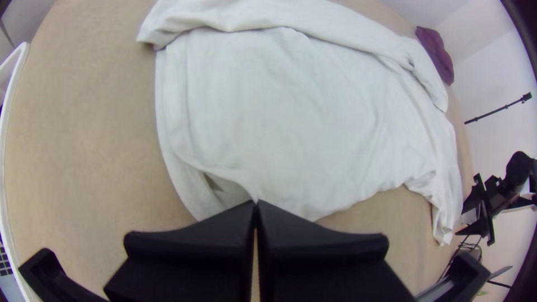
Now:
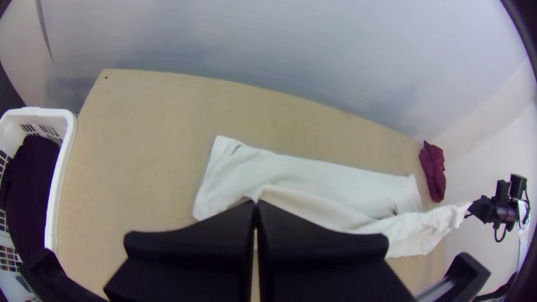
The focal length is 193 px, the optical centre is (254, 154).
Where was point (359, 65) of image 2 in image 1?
out of view
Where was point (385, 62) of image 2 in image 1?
out of view
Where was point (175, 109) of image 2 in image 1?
out of view
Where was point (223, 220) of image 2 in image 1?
on the gripper
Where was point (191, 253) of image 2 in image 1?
on the gripper
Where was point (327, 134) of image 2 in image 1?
out of view
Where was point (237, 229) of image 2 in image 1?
on the gripper
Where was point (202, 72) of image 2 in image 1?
out of view
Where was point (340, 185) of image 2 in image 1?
[336, 21]
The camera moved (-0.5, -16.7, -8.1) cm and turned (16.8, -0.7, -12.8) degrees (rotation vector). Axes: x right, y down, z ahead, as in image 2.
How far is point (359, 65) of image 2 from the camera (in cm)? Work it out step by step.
Same point in image 1: out of view, so can't triangulate
Depth by eye: about 45.5 cm
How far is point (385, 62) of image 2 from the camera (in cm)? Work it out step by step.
Same point in image 1: out of view, so can't triangulate
Depth by eye: about 42.8 cm
